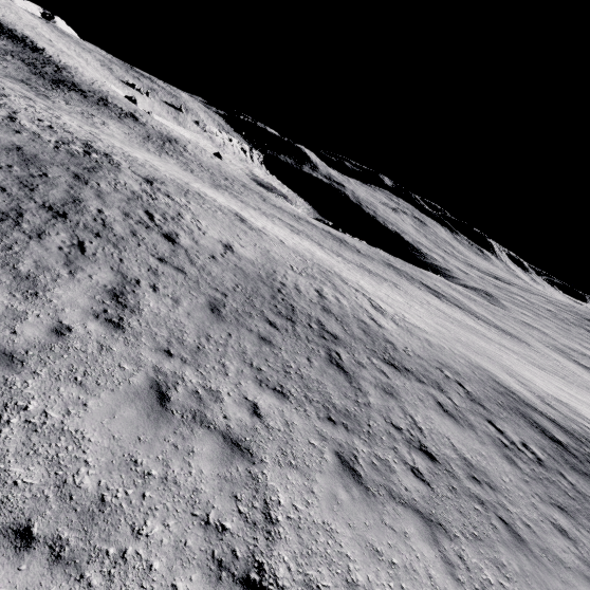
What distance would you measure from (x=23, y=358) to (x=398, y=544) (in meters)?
7.14

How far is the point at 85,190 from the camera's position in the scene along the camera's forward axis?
45.0 ft

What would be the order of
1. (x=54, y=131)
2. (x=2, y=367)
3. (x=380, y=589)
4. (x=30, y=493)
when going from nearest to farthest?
(x=30, y=493)
(x=380, y=589)
(x=2, y=367)
(x=54, y=131)

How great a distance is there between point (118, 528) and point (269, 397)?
13.1 ft

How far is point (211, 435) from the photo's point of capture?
610cm

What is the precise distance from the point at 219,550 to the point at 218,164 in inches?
2935

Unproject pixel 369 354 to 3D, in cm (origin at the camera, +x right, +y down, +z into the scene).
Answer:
(274, 220, 1240)

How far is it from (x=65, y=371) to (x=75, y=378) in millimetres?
222

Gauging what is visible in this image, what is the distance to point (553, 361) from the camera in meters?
44.4

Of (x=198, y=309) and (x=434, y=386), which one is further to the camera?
(x=434, y=386)

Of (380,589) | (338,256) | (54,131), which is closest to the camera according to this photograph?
(380,589)

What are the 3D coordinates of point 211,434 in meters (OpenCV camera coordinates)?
(-1.50, 2.52, 6.12)

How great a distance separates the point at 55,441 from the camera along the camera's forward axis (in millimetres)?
4771

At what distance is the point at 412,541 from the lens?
19.6 ft

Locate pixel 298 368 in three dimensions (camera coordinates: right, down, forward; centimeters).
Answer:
(11, 206, 945)

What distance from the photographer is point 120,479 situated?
470 cm

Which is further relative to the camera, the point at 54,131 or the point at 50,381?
the point at 54,131

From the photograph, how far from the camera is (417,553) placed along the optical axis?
19.0 feet

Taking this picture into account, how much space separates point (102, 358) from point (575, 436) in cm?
1824

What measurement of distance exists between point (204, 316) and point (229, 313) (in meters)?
0.99

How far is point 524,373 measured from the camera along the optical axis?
2218 centimetres

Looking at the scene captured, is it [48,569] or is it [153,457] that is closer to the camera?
[48,569]

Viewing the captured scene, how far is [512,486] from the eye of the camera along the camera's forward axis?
8.96 m
